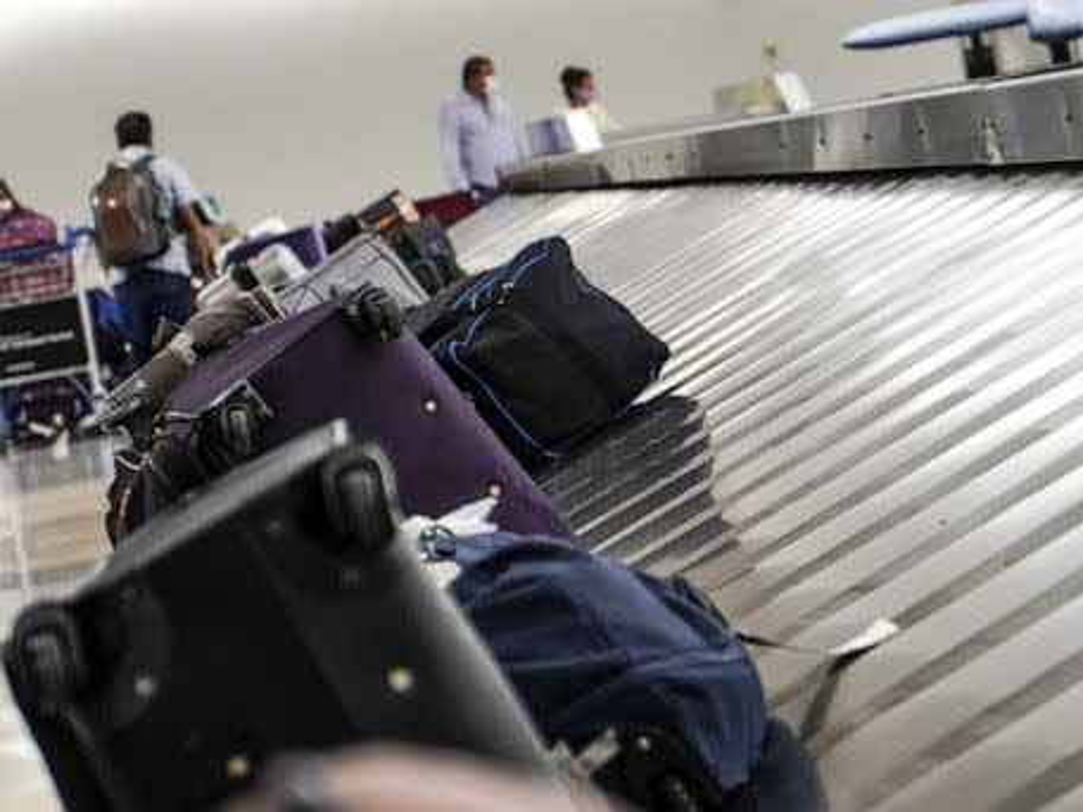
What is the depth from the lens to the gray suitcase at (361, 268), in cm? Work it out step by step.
Edges: (277, 301), (429, 295)
Actual size across the view: about 38.4 cm
Size in the image = sqrt((429 - 277)^2 + (301 - 295)^2) = 152 px
Focal length: about 2050 px
Depth = focal length * actual size / size in the image = 2050 * 38.4 / 152 = 517.9 cm
